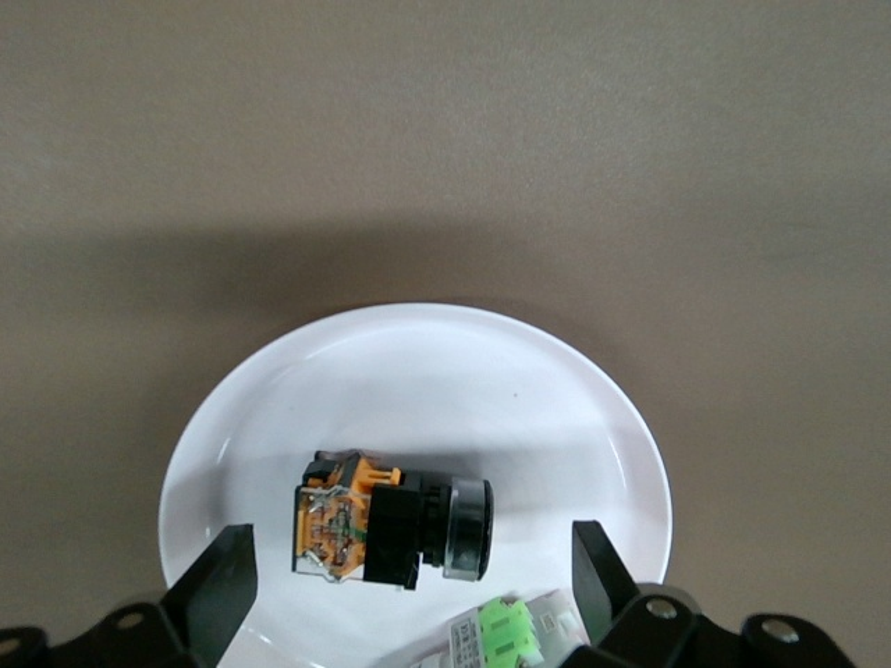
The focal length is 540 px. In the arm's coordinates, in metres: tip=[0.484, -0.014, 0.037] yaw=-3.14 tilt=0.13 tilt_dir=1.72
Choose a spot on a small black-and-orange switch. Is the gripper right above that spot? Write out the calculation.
Small black-and-orange switch: pixel (391, 522)
Where the gripper would land: (414, 496)
Gap right in the picture ~ -0.007 m
Gap up in the picture ~ -0.007 m
Picture right, in the arm's axes = (cos(yaw), sin(yaw)) = (cos(-3.14), sin(-3.14)) = (-1.000, -0.002)
Picture up, in the arm's axes = (-sin(yaw), cos(yaw)) = (0.002, -1.000)
Move = gap right * picture right + gap up * picture up = -0.007 * (-1.000, -0.002) + (-0.007) * (0.002, -1.000) = (0.007, 0.007) m
Target = tip + move = (0.484, -0.014) + (0.007, 0.007) = (0.491, -0.007) m
Distance to move = sqrt(0.007**2 + 0.007**2) = 0.010 m
Lined up (within 0.02 m)? 0.010 < 0.02, so yes
